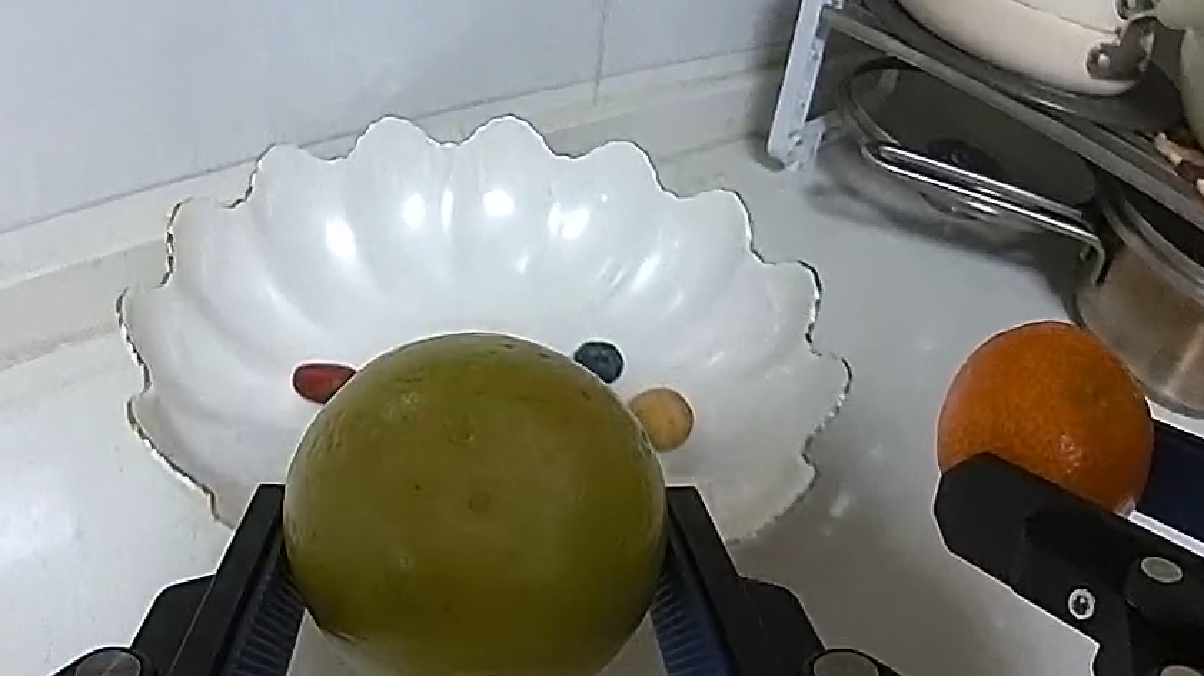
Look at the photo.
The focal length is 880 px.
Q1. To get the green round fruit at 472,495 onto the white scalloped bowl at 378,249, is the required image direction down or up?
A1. up

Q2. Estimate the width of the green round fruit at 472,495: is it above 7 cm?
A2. no

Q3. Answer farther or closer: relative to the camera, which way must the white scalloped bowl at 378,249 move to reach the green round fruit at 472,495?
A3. closer

